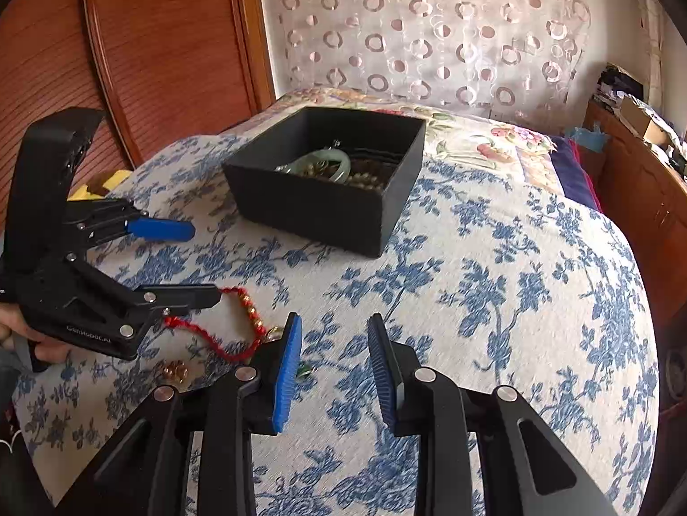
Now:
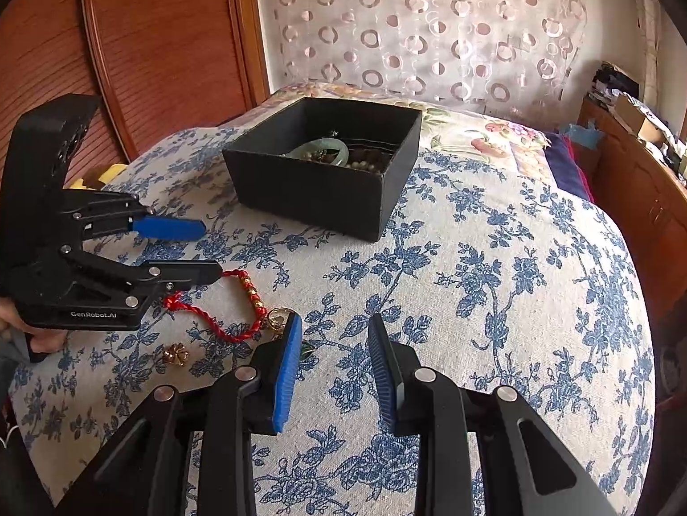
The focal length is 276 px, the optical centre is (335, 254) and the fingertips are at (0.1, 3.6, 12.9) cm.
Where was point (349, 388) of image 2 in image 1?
[347, 409]
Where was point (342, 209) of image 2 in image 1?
[343, 226]
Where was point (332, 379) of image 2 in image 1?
[330, 400]
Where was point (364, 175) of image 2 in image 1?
[365, 192]
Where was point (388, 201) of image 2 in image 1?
[390, 216]
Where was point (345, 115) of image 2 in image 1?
[348, 124]
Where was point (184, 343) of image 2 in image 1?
[184, 359]
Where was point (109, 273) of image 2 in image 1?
[108, 292]
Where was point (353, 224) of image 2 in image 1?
[354, 240]
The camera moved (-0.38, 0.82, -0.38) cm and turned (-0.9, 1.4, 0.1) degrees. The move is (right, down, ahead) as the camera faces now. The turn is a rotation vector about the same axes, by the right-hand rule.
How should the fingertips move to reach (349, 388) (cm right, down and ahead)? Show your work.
Match in image 1: (347, 409)
Lens distortion: too large to triangulate
Depth ~ 12.8 cm
Right of the camera ~ 0.7 cm
Down from the camera ~ 6.8 cm
Offset = (right, down, depth) - fingertips = (0.7, 6.8, 12.8) - (0.1, 3.6, 12.9) = (0.6, 3.2, -0.1) cm
If I closed now, would that point be between the fingertips? no
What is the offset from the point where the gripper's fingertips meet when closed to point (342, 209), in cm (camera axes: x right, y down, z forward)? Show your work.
Match in image 1: (343, 226)
Lens distortion: too large to triangulate
Depth ~ 18.0 cm
Right of the camera = (x - centre x) * depth / focal length = (342 - 335) * 18.0 / 276 = 0.5 cm
Down from the camera = (y - centre y) * depth / focal length = (209 - 254) * 18.0 / 276 = -2.9 cm
Offset = (right, down, depth) - fingertips = (0.5, -2.9, 18.0) - (0.1, 3.6, 12.9) = (0.4, -6.5, 5.1) cm
If I closed now, would that point be between the fingertips? no
